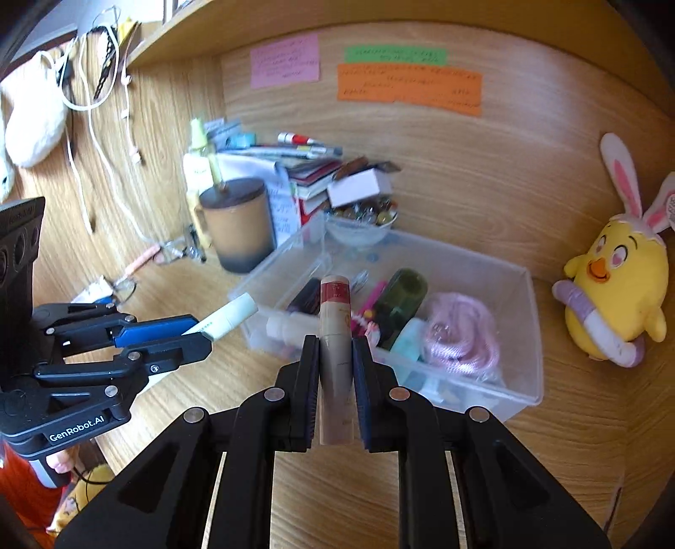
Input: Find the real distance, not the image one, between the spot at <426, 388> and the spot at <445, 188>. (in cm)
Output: 27.9 cm
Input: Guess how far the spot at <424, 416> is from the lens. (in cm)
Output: 6.7 cm
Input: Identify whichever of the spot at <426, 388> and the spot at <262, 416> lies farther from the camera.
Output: the spot at <426, 388>
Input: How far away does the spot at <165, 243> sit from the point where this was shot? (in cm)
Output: 41.3 cm
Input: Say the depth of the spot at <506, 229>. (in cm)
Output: 31.0 cm
